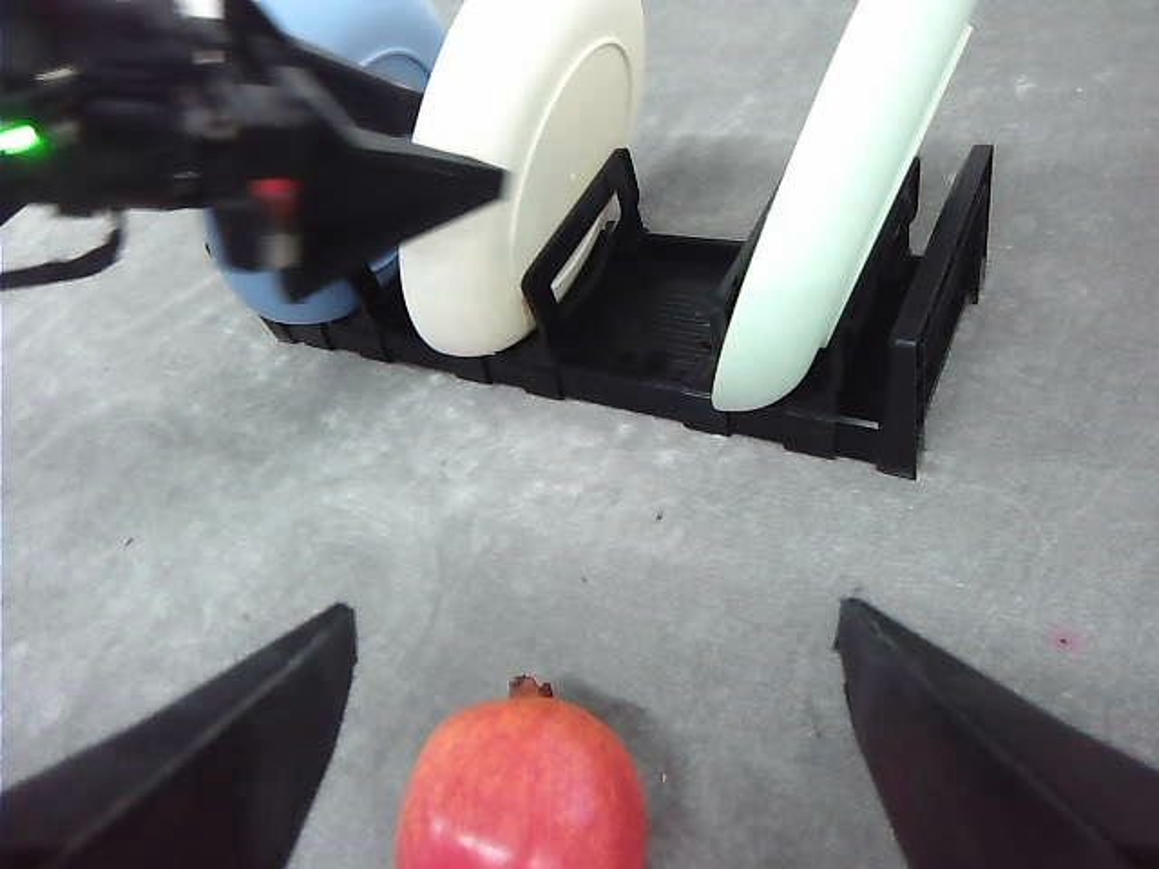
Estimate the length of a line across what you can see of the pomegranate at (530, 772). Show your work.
Physical size ≈ 7.0 cm
Edge pixels: (411, 772), (636, 772)
Apparent size = 636 − 411 = 225 px
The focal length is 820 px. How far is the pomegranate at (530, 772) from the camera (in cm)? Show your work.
Distance from the camera = focal length × physical size / apparent size = 820 × 7.0 / 225 = 25.5 cm
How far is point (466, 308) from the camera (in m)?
0.362
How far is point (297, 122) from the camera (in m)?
0.253
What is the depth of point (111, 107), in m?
0.235
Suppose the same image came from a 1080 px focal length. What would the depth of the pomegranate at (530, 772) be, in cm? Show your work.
Distance from the camera = focal length × physical size / apparent size = 1080 × 7.0 / 225 = 33.6 cm
